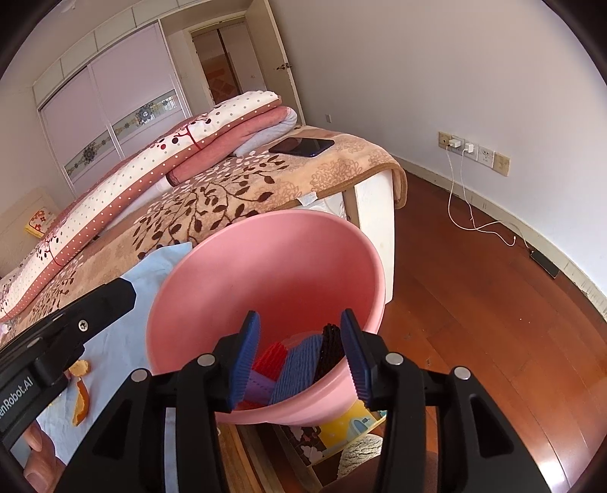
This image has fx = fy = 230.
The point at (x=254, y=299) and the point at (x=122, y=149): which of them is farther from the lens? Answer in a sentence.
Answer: The point at (x=122, y=149) lies farther out.
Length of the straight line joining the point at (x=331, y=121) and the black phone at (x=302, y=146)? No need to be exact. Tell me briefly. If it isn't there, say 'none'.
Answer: ~175 centimetres
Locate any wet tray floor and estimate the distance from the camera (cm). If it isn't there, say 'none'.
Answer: none
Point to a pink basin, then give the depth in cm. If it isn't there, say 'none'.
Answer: (x=266, y=265), 29 centimetres
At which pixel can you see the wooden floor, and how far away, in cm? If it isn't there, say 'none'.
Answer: (x=474, y=303), 60 centimetres
